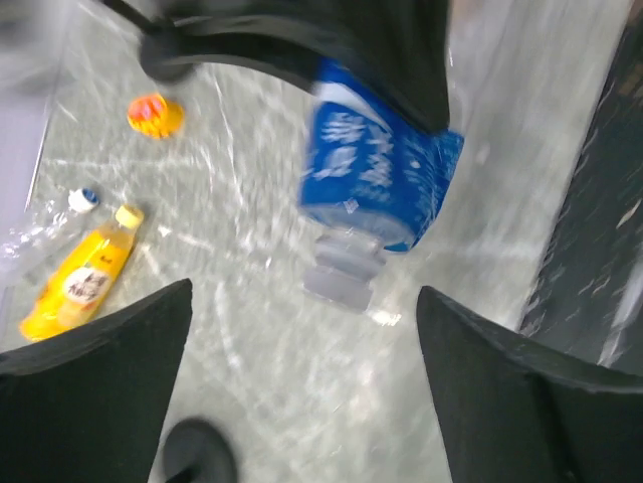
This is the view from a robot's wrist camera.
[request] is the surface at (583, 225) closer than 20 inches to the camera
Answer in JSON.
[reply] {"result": true}
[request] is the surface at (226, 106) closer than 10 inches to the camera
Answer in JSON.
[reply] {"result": false}
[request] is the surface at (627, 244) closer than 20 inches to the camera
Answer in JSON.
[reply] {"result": true}
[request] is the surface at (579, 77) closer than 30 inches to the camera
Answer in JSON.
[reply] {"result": true}
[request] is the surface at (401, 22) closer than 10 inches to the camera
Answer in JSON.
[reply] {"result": true}
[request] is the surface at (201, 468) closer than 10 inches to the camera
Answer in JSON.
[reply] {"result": false}
